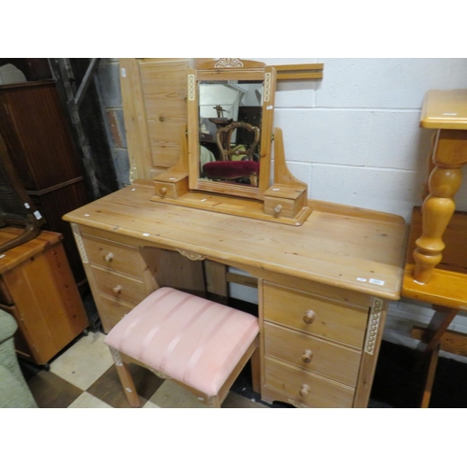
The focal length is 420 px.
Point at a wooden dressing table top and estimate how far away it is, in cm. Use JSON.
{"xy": [265, 242], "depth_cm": 143.1}
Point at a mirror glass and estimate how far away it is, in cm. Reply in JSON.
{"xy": [230, 131], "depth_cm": 160.8}
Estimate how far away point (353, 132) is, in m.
1.495
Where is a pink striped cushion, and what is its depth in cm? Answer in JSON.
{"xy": [185, 337], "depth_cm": 141.9}
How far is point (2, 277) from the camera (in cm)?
163.1
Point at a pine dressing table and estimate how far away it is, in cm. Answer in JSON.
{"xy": [262, 241], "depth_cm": 143.7}
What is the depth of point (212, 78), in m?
1.565
